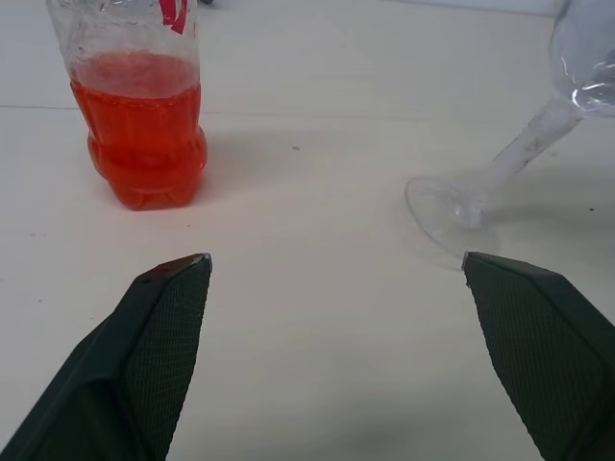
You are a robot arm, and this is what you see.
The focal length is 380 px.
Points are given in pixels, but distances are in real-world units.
direct distance the point at (585, 303)–the point at (503, 341): 2 centimetres
red drink pixel: (144, 144)
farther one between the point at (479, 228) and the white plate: white plate not visible
closer one (the point at (514, 251), the point at (139, 139)): the point at (139, 139)
